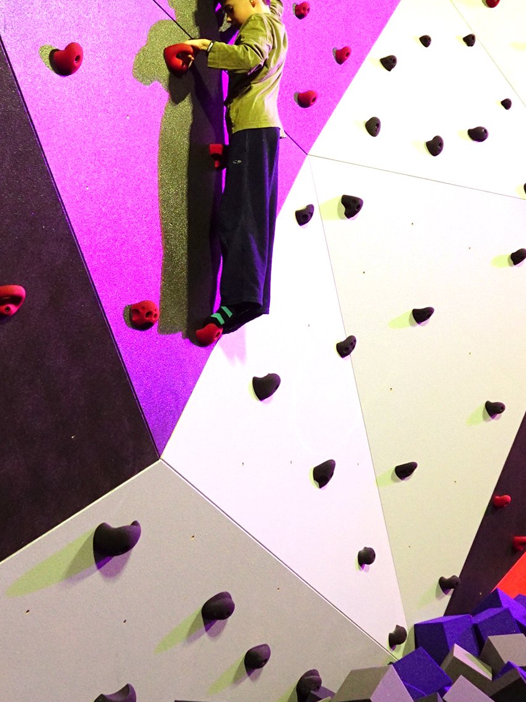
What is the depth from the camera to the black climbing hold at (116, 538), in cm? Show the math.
Edges: (92, 539), (139, 539)
Physical span across the view ≈ 11.9 cm
Apparent span = 139 − 92 = 47 px
Focal length ≈ 900 px
Depth = focal length × physical span / apparent span = 900 × 11.9 / 47 = 227.9 cm
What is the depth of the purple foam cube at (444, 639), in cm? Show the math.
Edges: (414, 645), (476, 633)
Physical span across the view ≈ 21.7 cm
Apparent span = √((476 − 414)² + (645 − 633)²) = 63 px
Depth = focal length × physical span / apparent span = 900 × 21.7 / 63 = 310.0 cm
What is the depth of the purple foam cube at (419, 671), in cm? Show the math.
Edges: (412, 650), (441, 694)
Physical span across the view ≈ 16.4 cm
Apparent span = √((441 − 412)² + (694 − 650)²) = 53 px
Depth = focal length × physical span / apparent span = 900 × 16.4 / 53 = 278.5 cm
